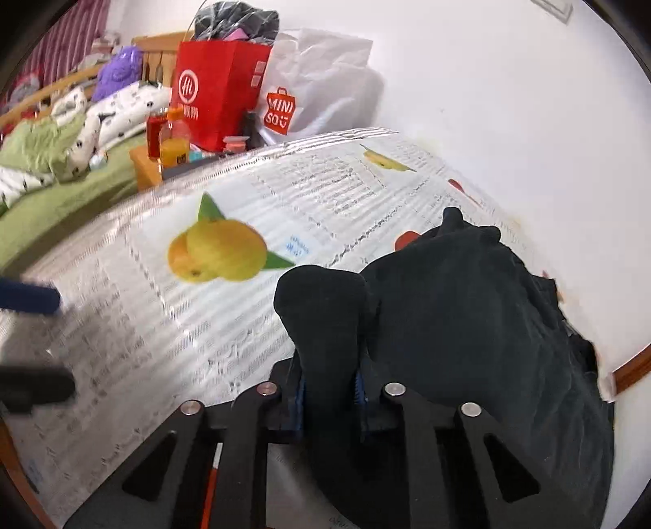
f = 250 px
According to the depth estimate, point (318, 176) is 22.2 cm from the camera.
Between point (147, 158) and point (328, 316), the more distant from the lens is point (147, 158).
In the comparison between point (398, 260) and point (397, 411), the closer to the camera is point (397, 411).
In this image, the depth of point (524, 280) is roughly 21.5 cm.
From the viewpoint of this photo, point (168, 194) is 15.0 cm away.
